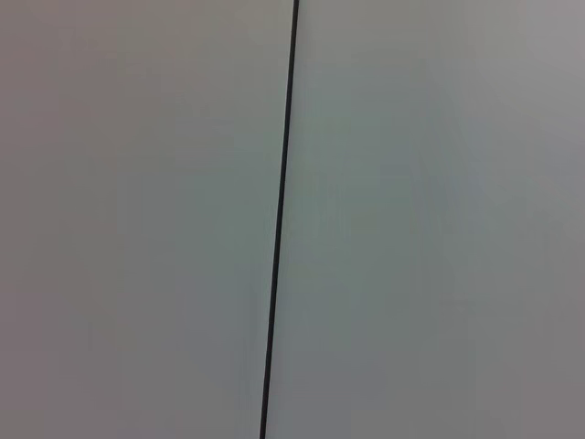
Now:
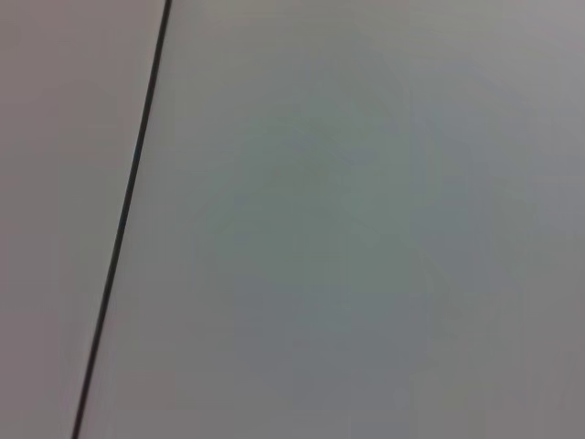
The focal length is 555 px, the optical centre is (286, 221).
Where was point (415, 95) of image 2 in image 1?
[513, 70]
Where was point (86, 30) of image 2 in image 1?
[235, 56]
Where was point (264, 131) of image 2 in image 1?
[386, 116]
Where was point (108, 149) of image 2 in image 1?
[263, 145]
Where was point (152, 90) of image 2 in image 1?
[290, 96]
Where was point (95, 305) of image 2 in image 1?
[269, 271]
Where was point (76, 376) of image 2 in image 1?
[261, 331]
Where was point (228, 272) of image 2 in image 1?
[375, 235]
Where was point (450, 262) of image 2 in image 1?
[574, 208]
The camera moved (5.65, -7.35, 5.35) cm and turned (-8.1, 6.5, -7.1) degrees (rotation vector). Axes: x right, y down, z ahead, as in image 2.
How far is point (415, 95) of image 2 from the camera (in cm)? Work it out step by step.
In image 1: (513, 70)
Lens distortion: small
Corrected for the turn = (513, 70) rotated by (8.1, -6.5, 7.1) degrees = (473, 16)
Disparity in y = 16 - 95 = -79 px
Pixels from centre = 16 - 221 = -205 px
Depth = (focal length * move down - pixels from centre * move ahead) / disparity = (555 * (-7.35) - (-205) * 5.35) / (-79) = (-4079.25 - (-1096.75)) / (-79) = -2982.5 / (-79) = 37.8 cm
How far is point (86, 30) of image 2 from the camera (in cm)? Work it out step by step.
In image 1: (235, 56)
Lens distortion: small
Corrected for the turn = (235, 56) rotated by (8.1, -6.5, 7.1) degrees = (193, -47)
Disparity in x = 193 - 86 = 107 px
Pixels from centre = 193 - 286 = -93 px
Depth = (focal length * move right - pixels from centre * move ahead) / disparity = (555 * 5.65 - (-93) * 5.35) / 107 = (3135.75 - (-497.55)) / 107 = 3633.3 / 107 = 34.0 cm
